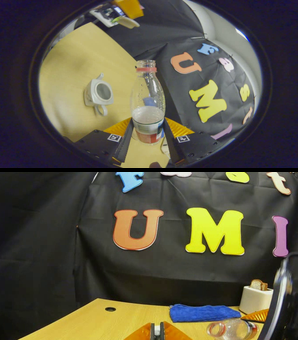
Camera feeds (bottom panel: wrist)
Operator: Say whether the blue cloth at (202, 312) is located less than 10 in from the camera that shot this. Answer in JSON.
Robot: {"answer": false}
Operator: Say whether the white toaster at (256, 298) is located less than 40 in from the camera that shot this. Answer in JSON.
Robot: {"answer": true}
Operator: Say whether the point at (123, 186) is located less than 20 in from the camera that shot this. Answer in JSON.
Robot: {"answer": false}
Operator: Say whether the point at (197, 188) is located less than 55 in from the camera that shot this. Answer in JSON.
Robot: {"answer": true}
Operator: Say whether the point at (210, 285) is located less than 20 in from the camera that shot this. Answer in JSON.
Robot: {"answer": false}
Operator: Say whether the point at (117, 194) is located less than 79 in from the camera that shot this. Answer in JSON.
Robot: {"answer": true}
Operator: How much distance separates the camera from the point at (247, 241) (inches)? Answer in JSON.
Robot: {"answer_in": 24.4}
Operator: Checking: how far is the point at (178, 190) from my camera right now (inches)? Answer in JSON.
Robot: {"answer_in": 30.2}
